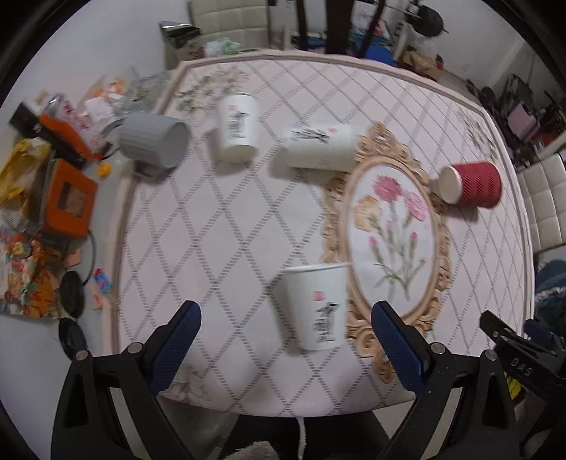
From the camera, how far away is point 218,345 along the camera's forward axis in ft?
0.819

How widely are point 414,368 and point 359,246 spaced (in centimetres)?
22.3

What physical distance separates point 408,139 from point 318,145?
207 millimetres

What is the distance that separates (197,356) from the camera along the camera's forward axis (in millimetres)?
245

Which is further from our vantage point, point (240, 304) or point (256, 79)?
point (256, 79)

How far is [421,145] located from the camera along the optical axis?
1.036 ft

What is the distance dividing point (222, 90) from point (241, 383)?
1.642ft

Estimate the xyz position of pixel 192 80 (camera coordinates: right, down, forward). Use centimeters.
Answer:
(-20.5, -35.7, 35.6)

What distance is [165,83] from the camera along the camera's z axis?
0.352 m

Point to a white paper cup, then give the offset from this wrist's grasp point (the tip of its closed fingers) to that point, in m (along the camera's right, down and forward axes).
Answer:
[317, 306], offset (0.032, 0.029, 0.072)

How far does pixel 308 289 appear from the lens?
0.670 feet

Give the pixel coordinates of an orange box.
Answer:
(69, 198)

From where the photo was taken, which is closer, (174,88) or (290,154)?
(290,154)

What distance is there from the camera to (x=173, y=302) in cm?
26.2

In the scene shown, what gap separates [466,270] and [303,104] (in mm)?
403

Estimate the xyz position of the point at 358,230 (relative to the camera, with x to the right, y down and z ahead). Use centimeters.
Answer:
(9.9, -1.3, 28.2)

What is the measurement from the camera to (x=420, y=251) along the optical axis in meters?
0.274

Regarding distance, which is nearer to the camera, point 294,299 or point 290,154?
point 294,299

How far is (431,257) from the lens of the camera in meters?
0.272

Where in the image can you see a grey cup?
(152, 140)

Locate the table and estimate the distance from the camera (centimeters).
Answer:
(226, 230), 28.2 centimeters
